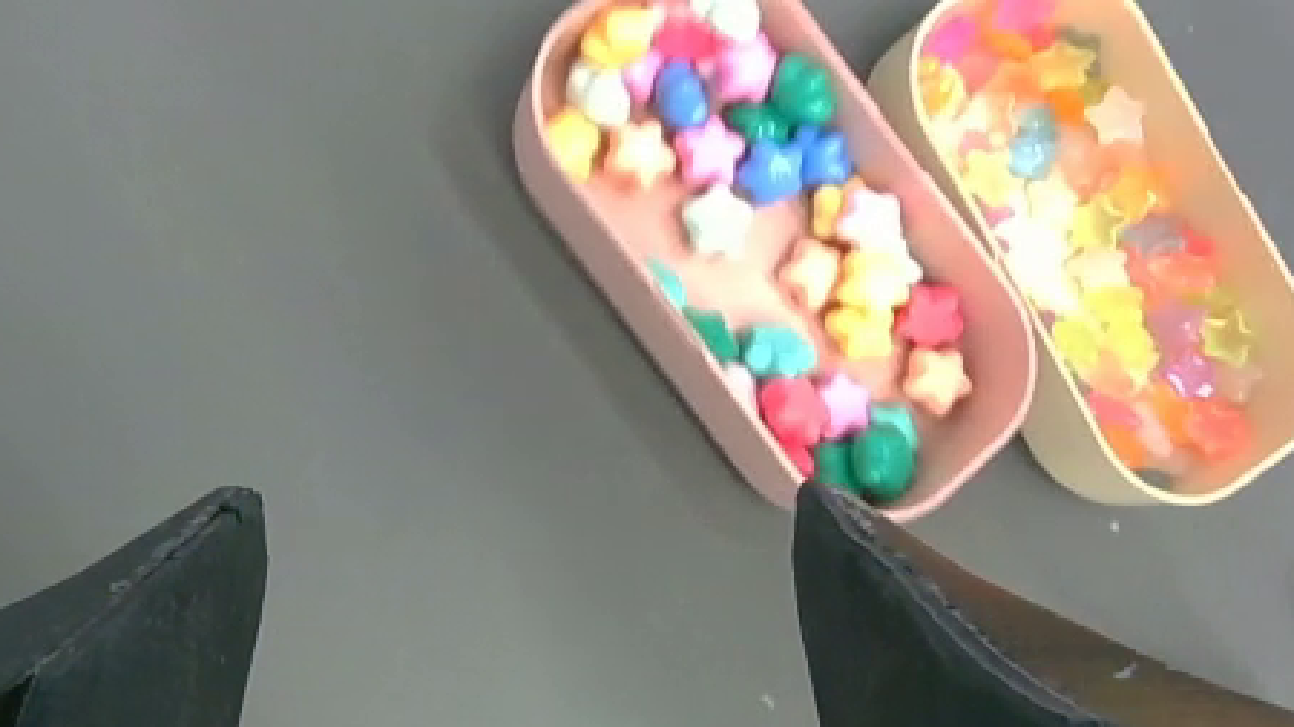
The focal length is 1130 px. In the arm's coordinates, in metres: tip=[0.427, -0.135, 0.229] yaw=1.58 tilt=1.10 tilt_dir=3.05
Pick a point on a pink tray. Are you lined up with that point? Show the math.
Pink tray: at (596, 262)
Where the gripper would land, going straight down: (402, 572)
Error right in the image ≈ 0.058 m
Error up in the image ≈ 0.097 m
Image right, in the arm's axes = (cos(yaw), sin(yaw)) = (cos(1.58), sin(1.58)) = (-0.009, 1.000)
Image up, in the arm's axes = (-sin(yaw), cos(yaw)) = (-1.000, -0.009)
Move = error right · image right + error up · image up = 0.058 · (-0.009, 1.000) + 0.097 · (-1.000, -0.009) = (-0.098, 0.057) m
Goal = tip + move = (0.427, -0.135) + (-0.098, 0.057) = (0.329, -0.078) m
Distance to move = √((-0.098)² + 0.057²) = 0.113 m
Lined up (within 0.02 m)? 0.113 ≥ 0.02, so no
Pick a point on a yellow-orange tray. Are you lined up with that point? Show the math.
Yellow-orange tray: at (1272, 432)
Where the gripper would land, going straight down: (402, 572)
Error right in the image ≈ 0.299 m
Error up in the image ≈ 0.048 m
Image right, in the arm's axes = (cos(yaw), sin(yaw)) = (cos(1.58), sin(1.58)) = (-0.009, 1.000)
Image up, in the arm's axes = (-sin(yaw), cos(yaw)) = (-1.000, -0.009)
Move = error right · image right + error up · image up = 0.299 · (-0.009, 1.000) + 0.048 · (-1.000, -0.009) = (-0.051, 0.299) m
Goal = tip + move = (0.427, -0.135) + (-0.051, 0.299) = (0.376, 0.164) m
Distance to move = √((-0.051)² + 0.299²) = 0.303 m
Lined up (within 0.02 m)? 0.303 ≥ 0.02, so no
